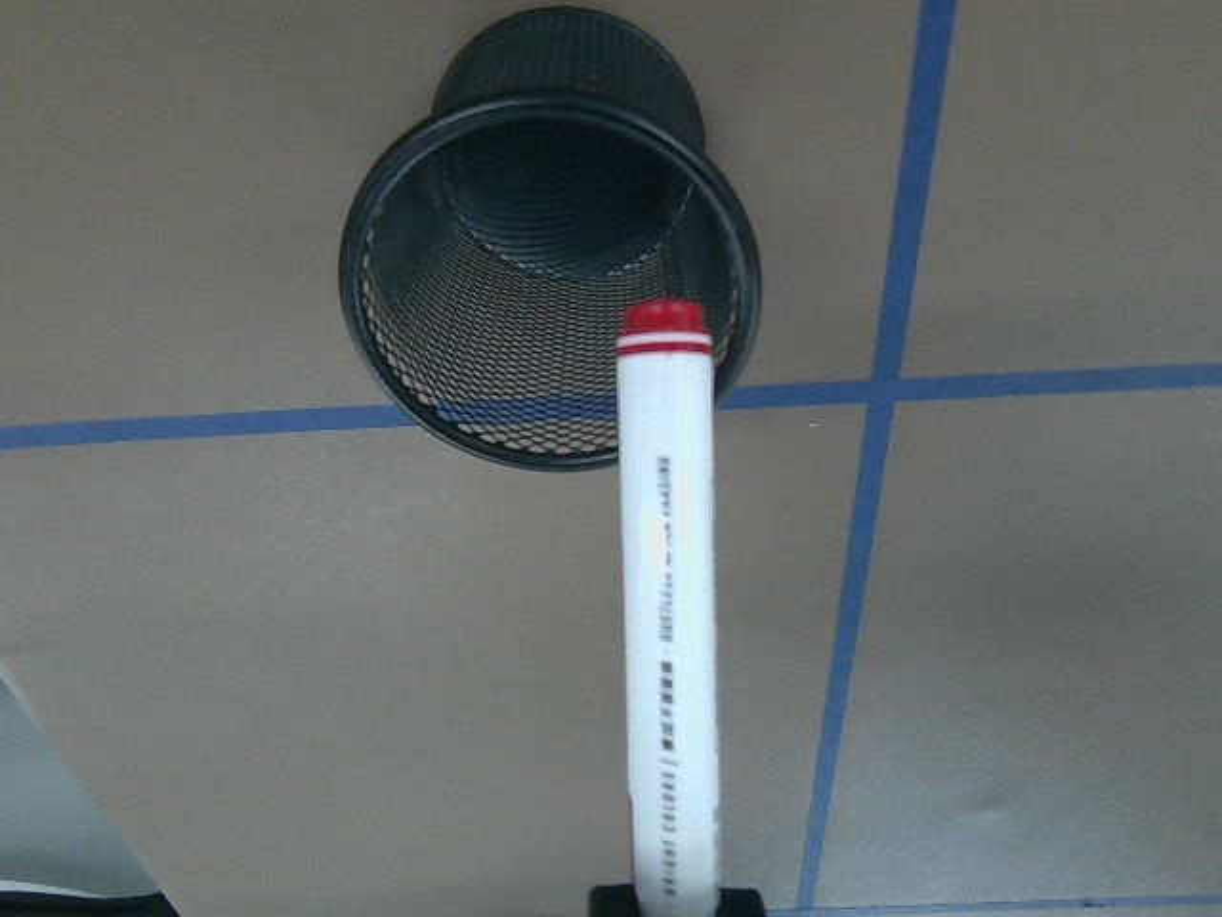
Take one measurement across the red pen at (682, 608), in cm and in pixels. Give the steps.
Actual span ≈ 1.3 cm
Opposite edges: (625, 610), (715, 608)
Span in the image = √((715 − 625)² + (610 − 608)²) = 90 px
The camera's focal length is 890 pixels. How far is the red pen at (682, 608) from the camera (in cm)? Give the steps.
Distance = focal length × actual span ÷ span in the image = 890 × 1.3 ÷ 90 = 12.9 cm
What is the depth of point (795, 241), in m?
0.29
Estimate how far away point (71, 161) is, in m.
0.28
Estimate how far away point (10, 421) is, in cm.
33.6
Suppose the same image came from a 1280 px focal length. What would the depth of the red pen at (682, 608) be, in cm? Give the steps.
Distance = focal length × actual span ÷ span in the image = 1280 × 1.3 ÷ 90 = 18.5 cm
